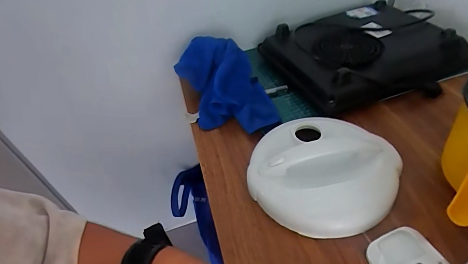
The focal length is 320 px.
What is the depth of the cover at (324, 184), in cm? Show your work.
Opposite edges: (246, 171), (401, 171)
Physical size ≈ 21.6 cm
Apparent size = 401 - 246 = 155 px
Depth = focal length · physical size / apparent size = 320 · 21.6 / 155 = 44.6 cm
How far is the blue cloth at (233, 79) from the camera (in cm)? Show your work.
Opposite edges: (205, 36), (248, 133)
Physical size ≈ 19.6 cm
Apparent size = √((248 - 205)² + (133 - 36)²) = 106 px
Depth = focal length · physical size / apparent size = 320 · 19.6 / 106 = 59.2 cm
